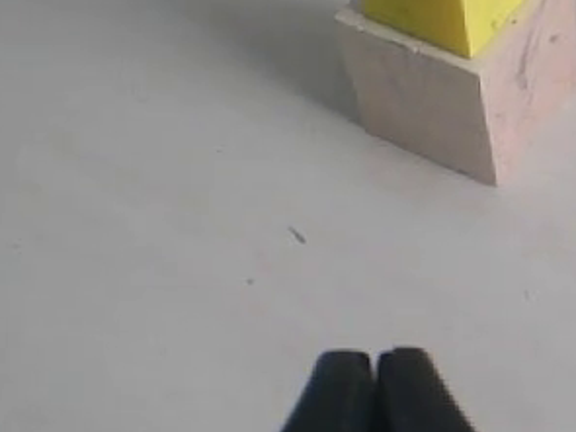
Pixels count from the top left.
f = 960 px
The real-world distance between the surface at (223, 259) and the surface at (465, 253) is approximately 118 millimetres.
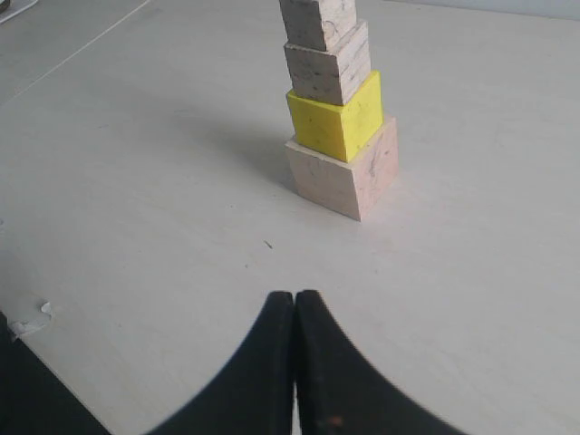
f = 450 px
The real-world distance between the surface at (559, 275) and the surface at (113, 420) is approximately 397 millimetres.
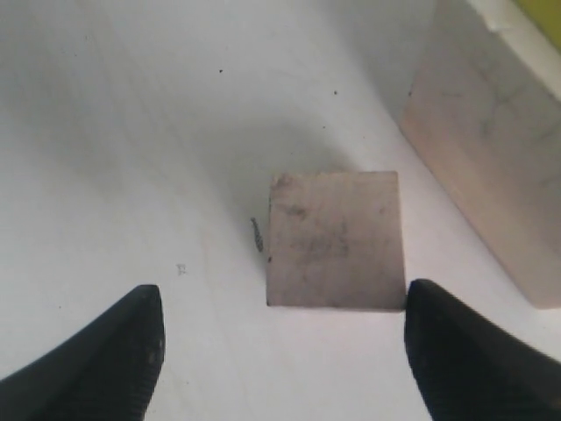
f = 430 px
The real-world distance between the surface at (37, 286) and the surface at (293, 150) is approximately 116 millimetres.
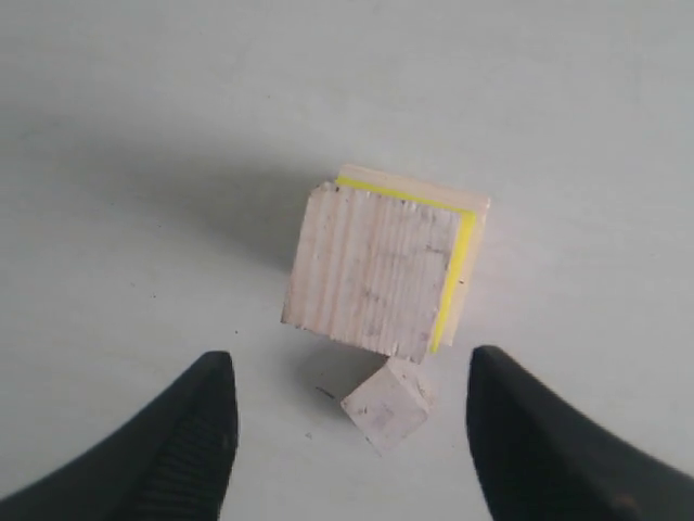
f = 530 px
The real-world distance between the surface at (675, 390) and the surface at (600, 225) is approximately 106 millimetres.
